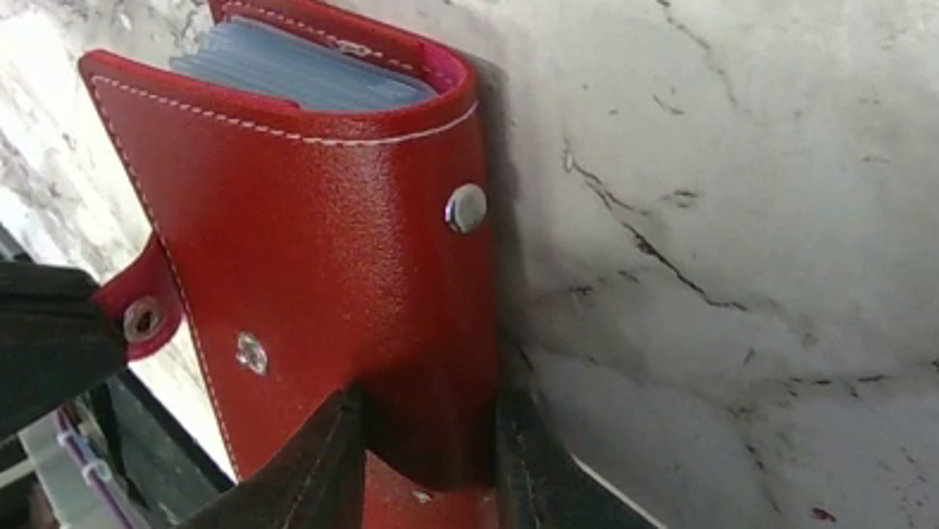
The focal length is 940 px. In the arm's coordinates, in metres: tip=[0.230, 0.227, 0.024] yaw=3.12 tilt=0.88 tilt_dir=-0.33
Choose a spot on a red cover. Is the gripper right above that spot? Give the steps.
Red cover: at (306, 239)
Spot straight below the gripper: (438, 410)
Error right in the image ≈ -0.012 m
Error up in the image ≈ 0.033 m
Image right, in the arm's axes = (cos(yaw), sin(yaw)) = (cos(3.12), sin(3.12)) = (-1.000, 0.022)
Image up, in the arm's axes = (-sin(yaw), cos(yaw)) = (-0.022, -1.000)
Move = error right × image right + error up × image up = -0.012 × (-1.000, 0.022) + 0.033 × (-0.022, -1.000) = (0.011, -0.033) m
New position = tip + move = (0.230, 0.227) + (0.011, -0.033) = (0.241, 0.194) m
Distance to move = √(0.011² + (-0.033)²) = 0.035 m
Lined up (within 0.02 m)? 0.035 ≥ 0.02, so no
